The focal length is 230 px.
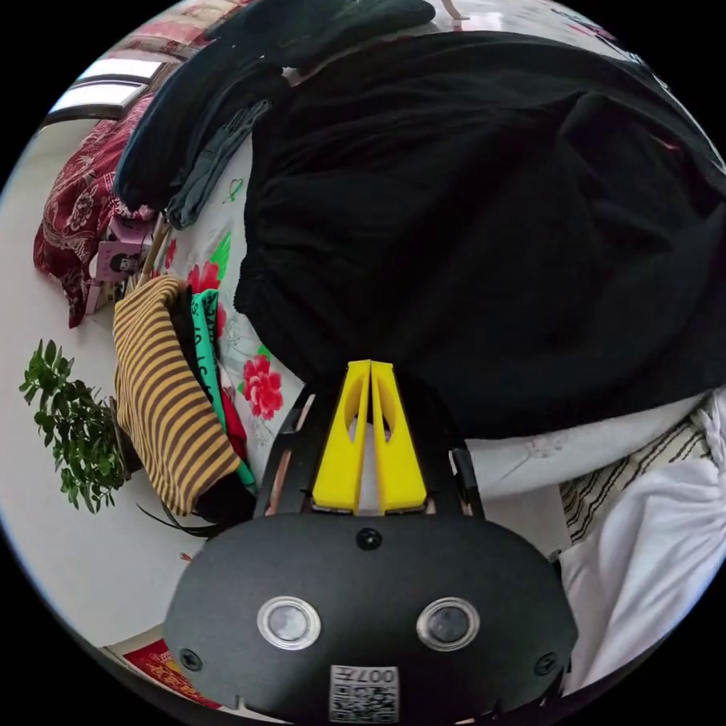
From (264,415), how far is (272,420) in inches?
0.69

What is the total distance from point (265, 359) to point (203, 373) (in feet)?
0.358

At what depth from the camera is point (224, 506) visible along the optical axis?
286 mm

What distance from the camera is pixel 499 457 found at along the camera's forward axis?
15.9cm

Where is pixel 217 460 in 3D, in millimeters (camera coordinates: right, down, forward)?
(-168, 110, 214)

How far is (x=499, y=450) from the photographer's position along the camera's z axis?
0.158m

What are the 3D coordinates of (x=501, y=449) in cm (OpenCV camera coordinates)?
(11.4, 7.2, 15.8)

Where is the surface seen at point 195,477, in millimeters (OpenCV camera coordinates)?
(-207, 139, 211)

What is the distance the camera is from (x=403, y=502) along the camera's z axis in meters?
0.060

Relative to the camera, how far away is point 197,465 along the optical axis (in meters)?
0.208

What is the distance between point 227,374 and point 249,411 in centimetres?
7.5

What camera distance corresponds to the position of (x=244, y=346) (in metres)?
0.297

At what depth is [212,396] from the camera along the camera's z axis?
0.285m

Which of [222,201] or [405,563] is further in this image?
[222,201]

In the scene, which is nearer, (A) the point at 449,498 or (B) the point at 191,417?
(A) the point at 449,498

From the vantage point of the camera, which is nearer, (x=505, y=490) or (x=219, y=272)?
(x=505, y=490)

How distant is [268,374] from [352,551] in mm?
265

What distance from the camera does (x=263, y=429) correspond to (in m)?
0.290

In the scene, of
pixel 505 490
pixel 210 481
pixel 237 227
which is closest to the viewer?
pixel 505 490

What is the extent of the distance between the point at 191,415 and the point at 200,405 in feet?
0.072

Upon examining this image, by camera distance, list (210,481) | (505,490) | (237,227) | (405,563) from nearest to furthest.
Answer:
(405,563) < (505,490) < (210,481) < (237,227)

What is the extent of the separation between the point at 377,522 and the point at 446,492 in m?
0.026

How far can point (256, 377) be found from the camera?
0.290 meters
